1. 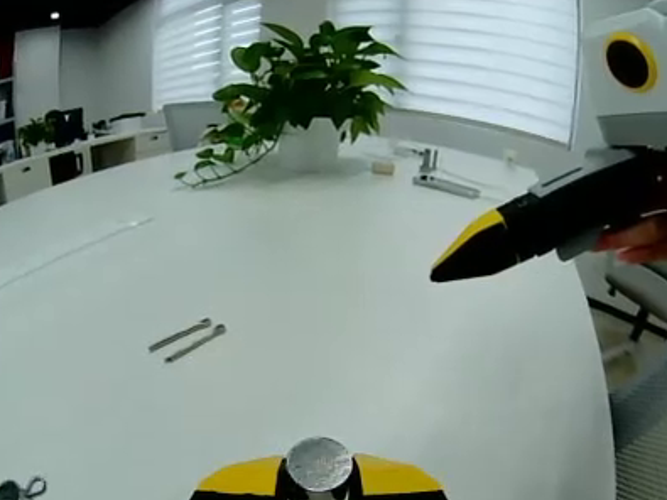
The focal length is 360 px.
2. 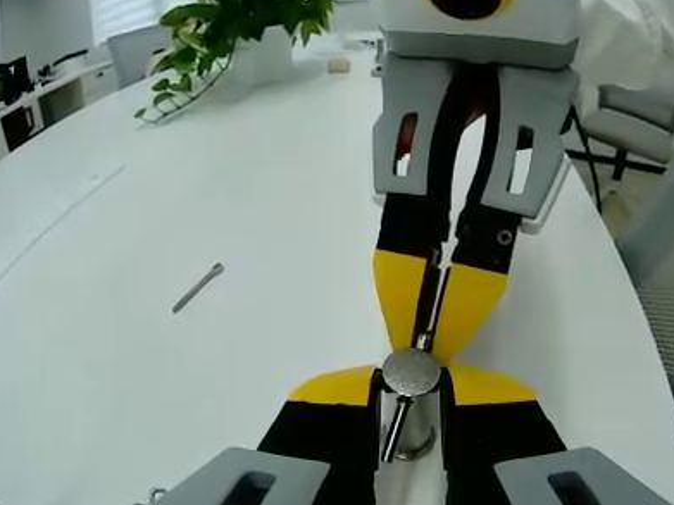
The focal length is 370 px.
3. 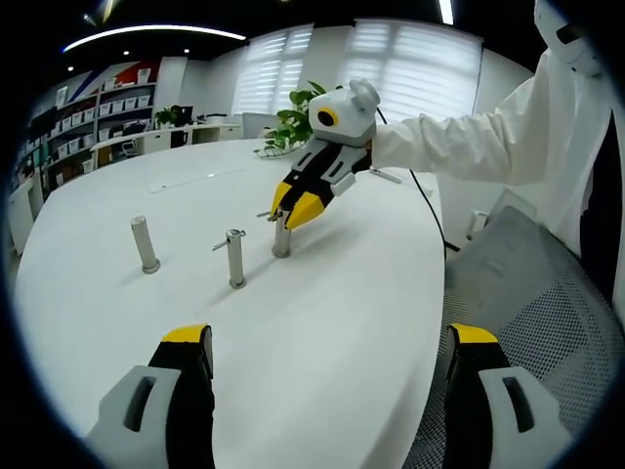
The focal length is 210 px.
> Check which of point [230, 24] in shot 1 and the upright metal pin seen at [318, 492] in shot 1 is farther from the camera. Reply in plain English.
Point [230, 24] in shot 1 is further.
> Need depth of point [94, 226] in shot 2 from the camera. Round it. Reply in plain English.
Somewhere near 0.32 meters.
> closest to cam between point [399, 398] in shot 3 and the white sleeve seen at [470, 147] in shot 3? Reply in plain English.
The nearer one is point [399, 398] in shot 3.
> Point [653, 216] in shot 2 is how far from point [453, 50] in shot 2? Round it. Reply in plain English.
~0.23 meters
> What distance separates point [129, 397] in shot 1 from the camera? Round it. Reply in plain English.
That's 0.18 meters.
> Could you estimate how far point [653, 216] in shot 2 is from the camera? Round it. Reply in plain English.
The depth is 0.20 meters.
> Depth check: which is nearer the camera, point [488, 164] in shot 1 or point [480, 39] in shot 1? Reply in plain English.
That's point [488, 164] in shot 1.
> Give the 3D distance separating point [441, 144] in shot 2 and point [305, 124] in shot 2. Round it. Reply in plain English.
It's about 0.39 meters.
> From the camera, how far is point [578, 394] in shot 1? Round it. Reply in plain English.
That's 0.20 meters.
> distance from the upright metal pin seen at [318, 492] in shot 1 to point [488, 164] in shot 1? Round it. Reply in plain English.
Best guess: 1.46 meters.
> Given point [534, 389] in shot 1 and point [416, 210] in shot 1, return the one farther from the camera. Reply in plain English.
Point [416, 210] in shot 1, I'd say.
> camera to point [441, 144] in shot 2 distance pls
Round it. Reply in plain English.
Its depth is about 0.13 meters.
